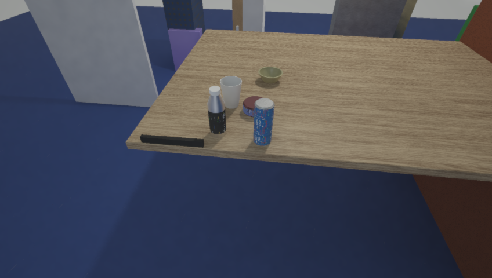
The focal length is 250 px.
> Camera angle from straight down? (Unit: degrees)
~49 deg
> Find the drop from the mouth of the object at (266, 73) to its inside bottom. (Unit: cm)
~3.4 centimetres
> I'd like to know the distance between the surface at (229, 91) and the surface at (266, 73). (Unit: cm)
~29.1 centimetres
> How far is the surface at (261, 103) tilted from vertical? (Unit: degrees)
~89 deg
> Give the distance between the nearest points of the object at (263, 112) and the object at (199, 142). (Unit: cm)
~14.3 centimetres
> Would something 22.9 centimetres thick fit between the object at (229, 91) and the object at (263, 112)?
No
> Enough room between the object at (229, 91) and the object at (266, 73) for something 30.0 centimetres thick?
No
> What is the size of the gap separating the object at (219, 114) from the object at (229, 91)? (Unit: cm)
~9.9 centimetres
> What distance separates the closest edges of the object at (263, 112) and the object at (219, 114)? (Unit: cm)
~8.6 centimetres
